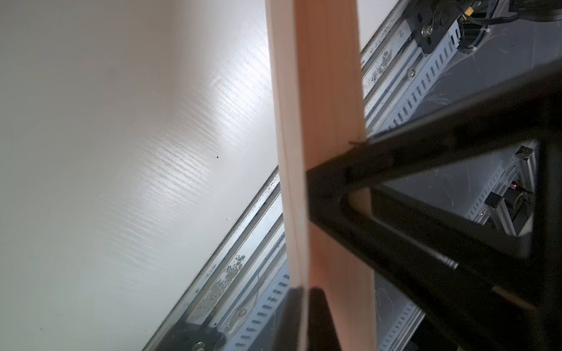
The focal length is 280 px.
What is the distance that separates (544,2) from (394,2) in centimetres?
14.0

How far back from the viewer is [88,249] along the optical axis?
0.841 ft

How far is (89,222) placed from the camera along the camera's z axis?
0.813 feet

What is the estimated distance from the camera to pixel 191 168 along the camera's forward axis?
267mm

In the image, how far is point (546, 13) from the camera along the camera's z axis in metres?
0.24

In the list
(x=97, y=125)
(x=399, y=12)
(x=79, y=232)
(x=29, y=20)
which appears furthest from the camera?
(x=399, y=12)

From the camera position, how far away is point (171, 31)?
213 millimetres

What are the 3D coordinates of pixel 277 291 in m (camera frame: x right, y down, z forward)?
(-0.002, 0.138, 0.381)

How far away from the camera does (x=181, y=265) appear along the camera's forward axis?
304mm

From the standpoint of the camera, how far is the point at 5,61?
18.4 centimetres

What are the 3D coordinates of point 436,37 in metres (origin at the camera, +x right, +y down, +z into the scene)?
(0.202, -0.166, 0.328)

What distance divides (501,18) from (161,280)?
1.749ft

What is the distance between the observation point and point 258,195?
31.4cm

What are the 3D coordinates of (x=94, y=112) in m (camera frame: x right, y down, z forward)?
(-0.136, -0.045, 0.216)

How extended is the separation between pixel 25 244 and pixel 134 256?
2.99 inches

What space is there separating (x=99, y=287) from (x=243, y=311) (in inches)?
6.30

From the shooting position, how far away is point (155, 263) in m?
0.29

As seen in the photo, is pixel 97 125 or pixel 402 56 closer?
pixel 97 125

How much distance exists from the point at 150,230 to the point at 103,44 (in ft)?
0.50

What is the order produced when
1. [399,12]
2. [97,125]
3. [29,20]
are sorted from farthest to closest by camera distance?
[399,12] > [97,125] > [29,20]

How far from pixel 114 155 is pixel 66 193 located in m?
0.04

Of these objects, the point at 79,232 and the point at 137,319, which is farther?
the point at 137,319

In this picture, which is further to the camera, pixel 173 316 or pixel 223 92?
pixel 173 316
